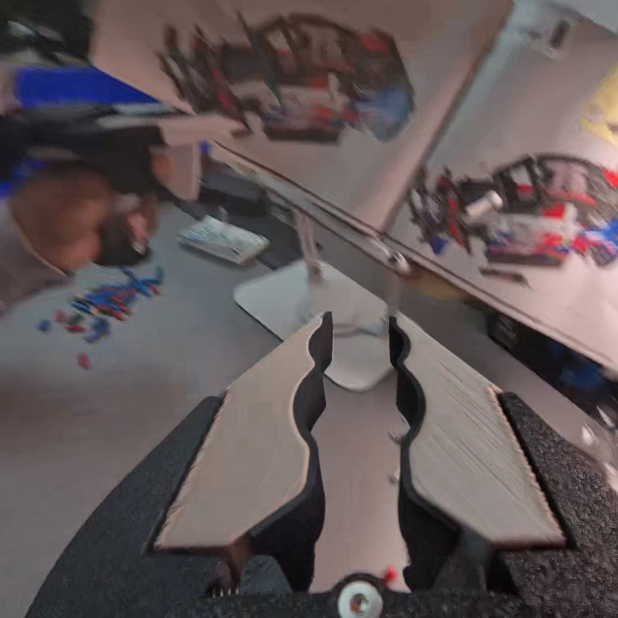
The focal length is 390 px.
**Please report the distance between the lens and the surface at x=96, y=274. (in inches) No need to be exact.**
Roughly 21 in from the viewpoint.

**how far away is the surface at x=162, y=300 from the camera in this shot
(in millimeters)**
506 mm, roughly.

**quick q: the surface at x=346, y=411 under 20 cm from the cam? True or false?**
false

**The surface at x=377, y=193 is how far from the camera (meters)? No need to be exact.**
Around 0.33 m.

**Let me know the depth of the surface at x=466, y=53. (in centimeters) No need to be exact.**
That's 30 cm.

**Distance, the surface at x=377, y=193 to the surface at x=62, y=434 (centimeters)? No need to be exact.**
About 34 cm apart.

